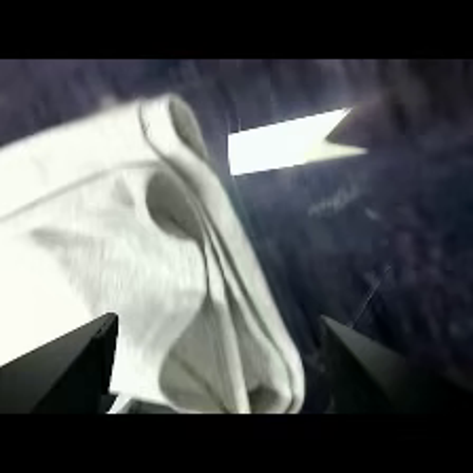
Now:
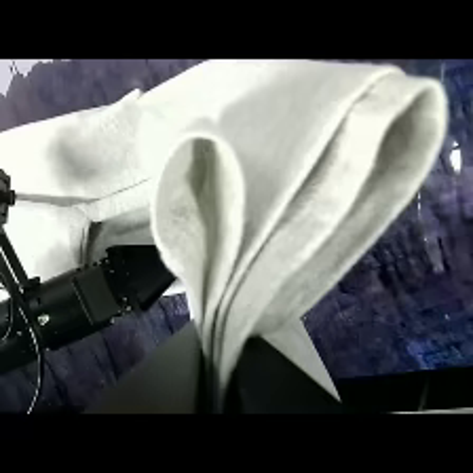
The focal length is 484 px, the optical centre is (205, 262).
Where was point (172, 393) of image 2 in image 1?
on the gripper
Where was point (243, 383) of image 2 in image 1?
on the gripper
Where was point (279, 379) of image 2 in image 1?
on the gripper
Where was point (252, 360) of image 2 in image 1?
on the gripper
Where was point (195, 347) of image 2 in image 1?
on the gripper
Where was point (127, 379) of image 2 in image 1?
on the gripper
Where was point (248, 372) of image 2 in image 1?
on the gripper
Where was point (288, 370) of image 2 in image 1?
on the gripper
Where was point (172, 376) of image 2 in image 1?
on the gripper
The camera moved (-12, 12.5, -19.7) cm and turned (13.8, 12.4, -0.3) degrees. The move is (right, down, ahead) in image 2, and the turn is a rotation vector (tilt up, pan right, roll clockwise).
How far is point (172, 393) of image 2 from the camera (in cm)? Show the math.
Match in image 1: it moves with the camera, so can't triangulate
Estimated depth ≈ 10.5 cm
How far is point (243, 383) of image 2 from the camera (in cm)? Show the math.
Match in image 1: it moves with the camera, so can't triangulate
Estimated depth ≈ 11.5 cm
